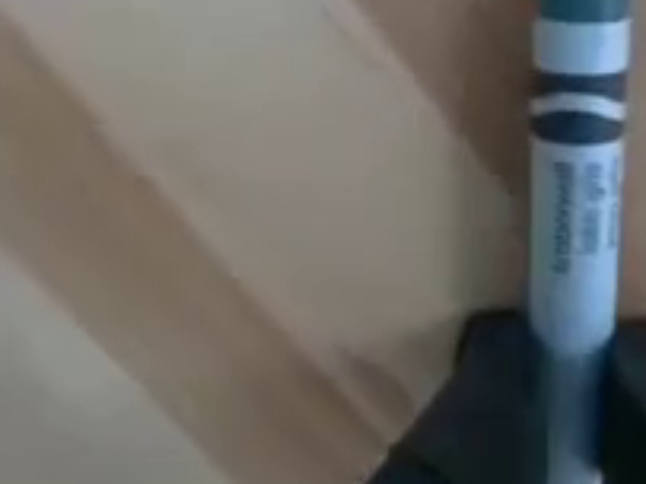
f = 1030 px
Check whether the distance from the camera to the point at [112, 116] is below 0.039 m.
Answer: no
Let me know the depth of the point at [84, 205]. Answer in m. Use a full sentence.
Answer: In camera coordinates, the point at [84, 205] has a depth of 0.093 m.
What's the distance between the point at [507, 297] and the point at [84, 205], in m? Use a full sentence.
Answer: The actual distance between the point at [507, 297] and the point at [84, 205] is close to 0.038 m.
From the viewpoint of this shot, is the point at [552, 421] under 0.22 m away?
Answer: yes
